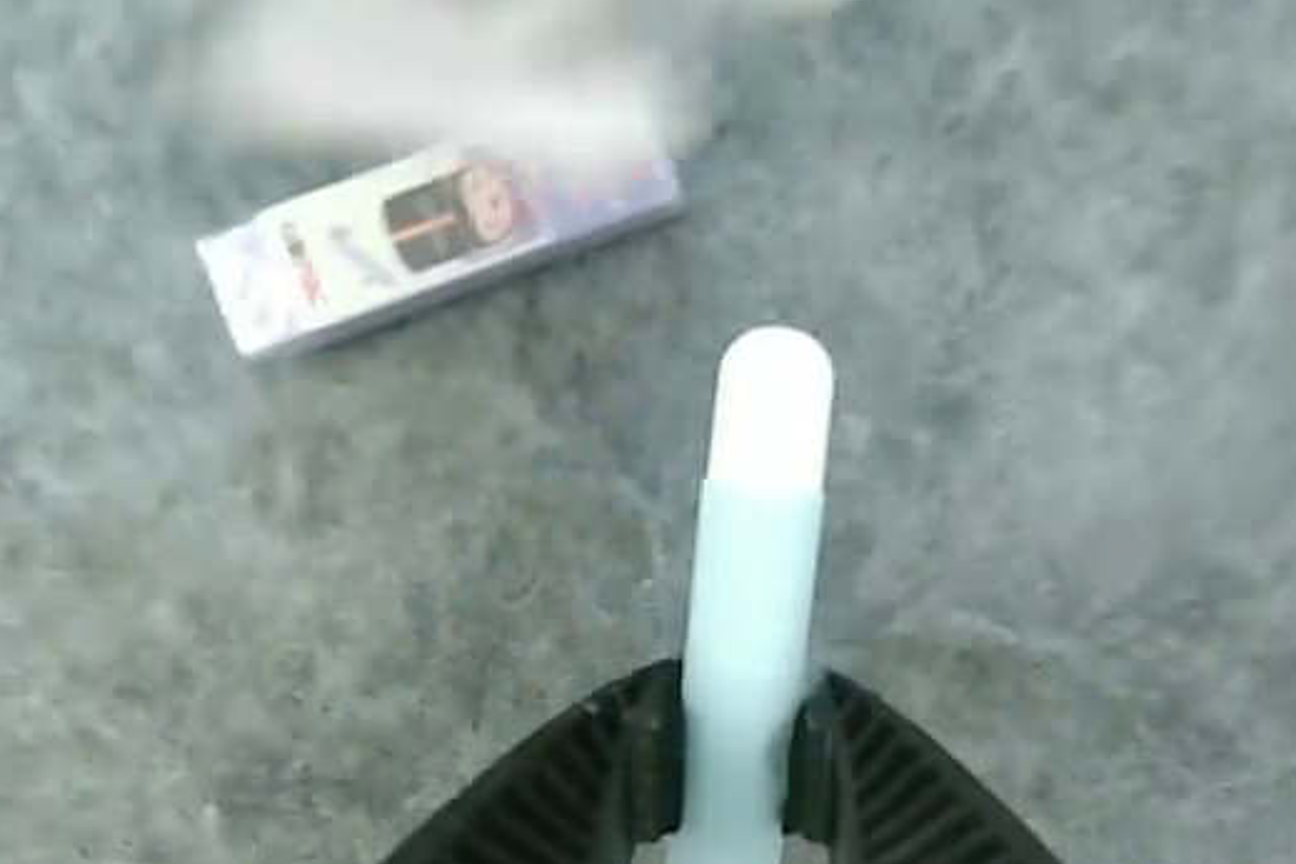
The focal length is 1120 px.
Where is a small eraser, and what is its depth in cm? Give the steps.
Location: (423, 230)
Endpoints: (417, 156), (464, 293)
Apparent size = sqrt((464 - 417)^2 + (293 - 156)^2) = 145 px
Real size: about 2.0 cm
Depth = focal length * real size / apparent size = 1120 * 2.0 / 145 = 15.4 cm
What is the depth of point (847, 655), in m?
0.170
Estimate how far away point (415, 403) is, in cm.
16.3
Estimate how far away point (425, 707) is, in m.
0.167
